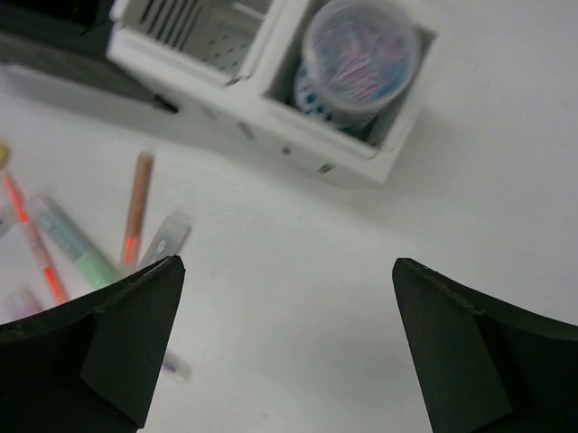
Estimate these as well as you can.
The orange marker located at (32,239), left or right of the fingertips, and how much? 0.240 metres to the left or so.
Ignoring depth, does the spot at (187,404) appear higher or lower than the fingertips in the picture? The spot at (187,404) is lower in the picture.
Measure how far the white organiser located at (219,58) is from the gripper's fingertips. Distance is 0.225 metres.
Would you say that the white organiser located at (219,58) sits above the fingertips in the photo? Yes.
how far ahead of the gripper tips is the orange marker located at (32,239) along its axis 0.117 metres more.
